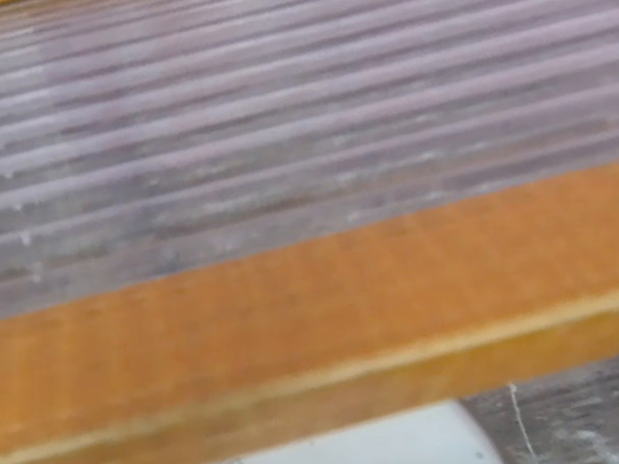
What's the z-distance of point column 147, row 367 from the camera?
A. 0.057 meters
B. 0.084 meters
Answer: A
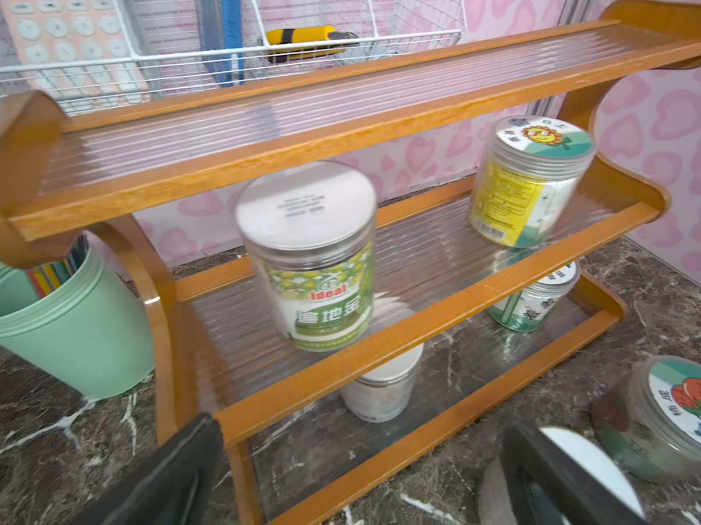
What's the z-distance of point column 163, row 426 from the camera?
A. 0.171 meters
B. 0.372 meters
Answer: A
